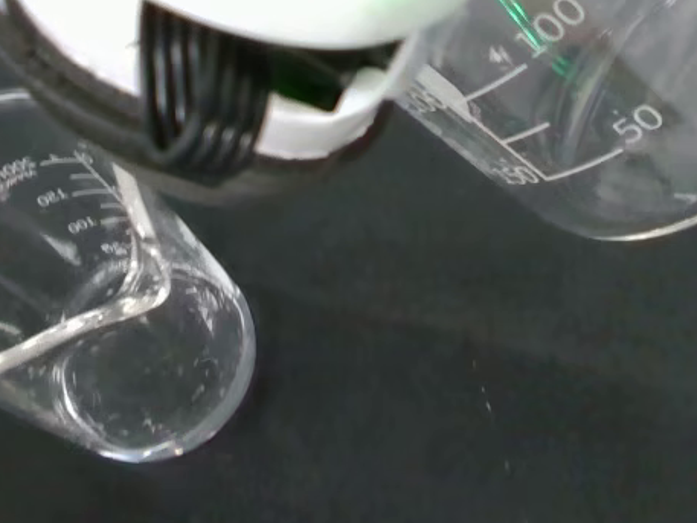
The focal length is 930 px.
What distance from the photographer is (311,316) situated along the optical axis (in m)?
0.280

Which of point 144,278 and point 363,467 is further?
point 363,467

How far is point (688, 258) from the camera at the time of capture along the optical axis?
0.873ft

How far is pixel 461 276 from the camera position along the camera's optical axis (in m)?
0.277

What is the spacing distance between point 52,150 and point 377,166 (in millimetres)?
106

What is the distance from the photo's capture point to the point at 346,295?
281mm

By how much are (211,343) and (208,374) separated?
1.0 cm

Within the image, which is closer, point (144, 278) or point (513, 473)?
point (144, 278)

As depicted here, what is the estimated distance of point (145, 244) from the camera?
0.623 ft

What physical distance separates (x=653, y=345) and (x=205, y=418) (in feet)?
0.415

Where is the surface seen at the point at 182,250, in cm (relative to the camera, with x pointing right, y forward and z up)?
(-4.0, 22.0, 0.3)

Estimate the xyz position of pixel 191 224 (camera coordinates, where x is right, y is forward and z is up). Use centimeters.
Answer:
(-5.1, 30.2, 1.2)

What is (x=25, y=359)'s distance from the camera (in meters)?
0.183

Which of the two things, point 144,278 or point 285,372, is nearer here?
point 144,278

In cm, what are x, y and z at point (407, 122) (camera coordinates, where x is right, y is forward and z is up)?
(1.9, 30.2, 4.5)

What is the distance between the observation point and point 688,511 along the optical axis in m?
0.240

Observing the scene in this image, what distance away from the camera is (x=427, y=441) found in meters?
0.259

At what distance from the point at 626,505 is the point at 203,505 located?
113 millimetres

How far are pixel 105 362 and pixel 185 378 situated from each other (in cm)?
2.6

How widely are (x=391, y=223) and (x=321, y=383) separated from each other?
0.055 m

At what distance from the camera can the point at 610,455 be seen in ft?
0.816
